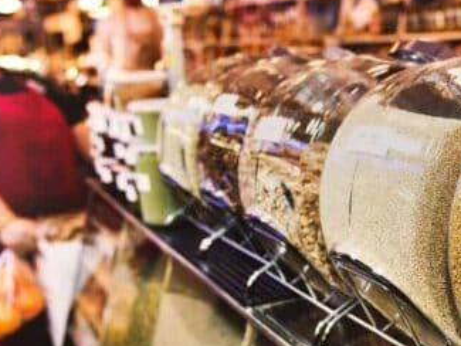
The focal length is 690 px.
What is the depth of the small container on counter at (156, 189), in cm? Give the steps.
Opposite edges: (141, 143), (163, 225)
Actual size ≈ 19.0 cm
Apparent size = √((163 - 141)² + (225 - 143)²) = 85 px
Distance = focal length × actual size / apparent size = 690 × 19.0 / 85 = 154.2 cm
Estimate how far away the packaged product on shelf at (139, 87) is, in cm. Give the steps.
Opposite edges: (102, 89), (166, 89)
Actual size ≈ 17.6 cm
Apparent size = 166 - 102 = 64 px
Distance = focal length × actual size / apparent size = 690 × 17.6 / 64 = 189.8 cm
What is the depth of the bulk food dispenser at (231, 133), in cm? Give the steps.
Opposite edges: (279, 49), (208, 204)
Actual size ≈ 28.8 cm
Apparent size = √((279 - 208)² + (204 - 49)²) = 170 px
Distance = focal length × actual size / apparent size = 690 × 28.8 / 170 = 116.9 cm
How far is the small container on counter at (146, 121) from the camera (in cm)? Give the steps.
Opposite edges: (146, 99), (147, 143)
Actual size ≈ 9.9 cm
Apparent size = √((147 - 146)² + (143 - 99)²) = 44 px
Distance = focal length × actual size / apparent size = 690 × 9.9 / 44 = 155.2 cm
